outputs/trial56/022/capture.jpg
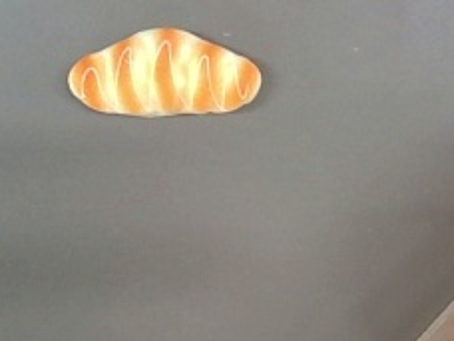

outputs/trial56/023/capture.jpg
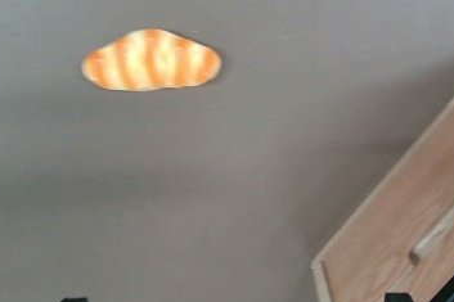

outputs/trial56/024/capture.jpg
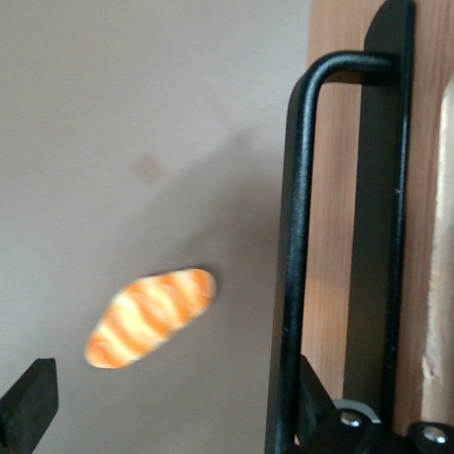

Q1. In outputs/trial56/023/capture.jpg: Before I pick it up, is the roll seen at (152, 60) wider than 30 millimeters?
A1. Yep

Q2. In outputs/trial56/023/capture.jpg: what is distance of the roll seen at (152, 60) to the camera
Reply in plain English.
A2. 526 millimeters.

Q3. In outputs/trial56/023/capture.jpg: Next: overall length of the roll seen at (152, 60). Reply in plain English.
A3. Looks like 144 millimeters.

